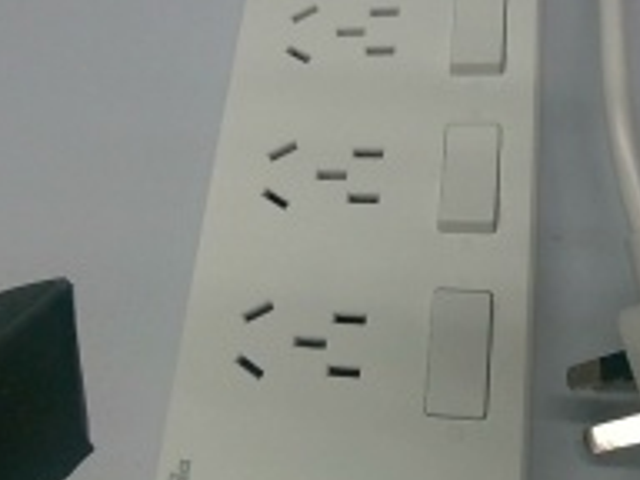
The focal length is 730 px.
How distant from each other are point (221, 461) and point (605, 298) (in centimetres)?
10.4

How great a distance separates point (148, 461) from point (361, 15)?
0.137 metres

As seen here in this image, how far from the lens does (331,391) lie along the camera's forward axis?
16.8 cm

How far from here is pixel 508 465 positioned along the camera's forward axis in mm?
152

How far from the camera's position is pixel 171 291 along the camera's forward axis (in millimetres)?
217

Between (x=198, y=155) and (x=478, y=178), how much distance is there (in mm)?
96

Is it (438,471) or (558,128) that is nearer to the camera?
(438,471)

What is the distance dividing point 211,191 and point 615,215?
0.356 feet

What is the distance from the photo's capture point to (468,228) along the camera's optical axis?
17.2 cm

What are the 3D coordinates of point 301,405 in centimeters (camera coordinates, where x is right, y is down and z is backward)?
(-0.4, 3.9, -16.9)

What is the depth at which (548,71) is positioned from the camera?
210mm

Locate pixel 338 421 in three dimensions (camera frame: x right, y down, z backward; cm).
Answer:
(0.4, 4.2, -16.5)

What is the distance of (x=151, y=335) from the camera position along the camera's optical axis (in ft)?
0.701

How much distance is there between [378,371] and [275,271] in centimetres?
3.7

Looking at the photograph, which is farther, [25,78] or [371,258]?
[25,78]

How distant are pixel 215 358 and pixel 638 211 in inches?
4.22

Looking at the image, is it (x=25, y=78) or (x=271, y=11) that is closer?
(x=271, y=11)

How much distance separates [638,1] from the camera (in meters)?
0.211

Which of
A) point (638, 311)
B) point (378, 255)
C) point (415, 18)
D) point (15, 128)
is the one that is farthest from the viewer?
point (15, 128)

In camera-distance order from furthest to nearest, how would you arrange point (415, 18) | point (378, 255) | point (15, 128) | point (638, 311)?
point (15, 128) > point (415, 18) > point (378, 255) > point (638, 311)

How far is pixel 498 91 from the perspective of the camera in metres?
0.184

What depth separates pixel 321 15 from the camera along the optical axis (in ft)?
0.680

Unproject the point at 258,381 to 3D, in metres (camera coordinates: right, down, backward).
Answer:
(-0.014, 0.034, -0.174)
